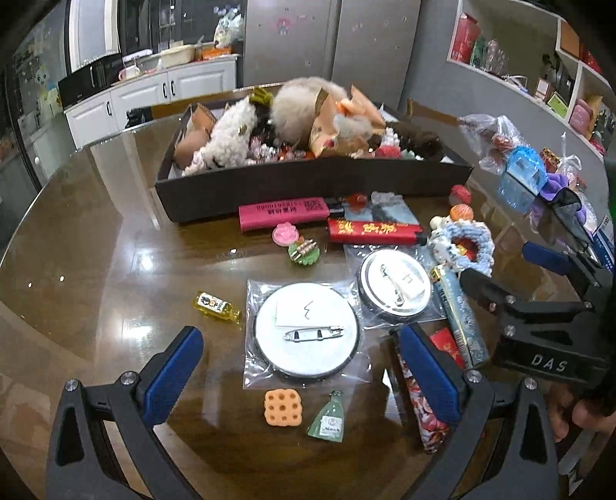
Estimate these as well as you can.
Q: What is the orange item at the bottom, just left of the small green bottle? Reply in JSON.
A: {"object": "miniature waffle or cracker charm"}
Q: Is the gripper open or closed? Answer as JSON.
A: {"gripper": "open"}
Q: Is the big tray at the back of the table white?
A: No, it's black.
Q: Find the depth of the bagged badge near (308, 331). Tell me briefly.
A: 119 mm, roughly.
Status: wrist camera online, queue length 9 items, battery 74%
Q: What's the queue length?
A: 9 items
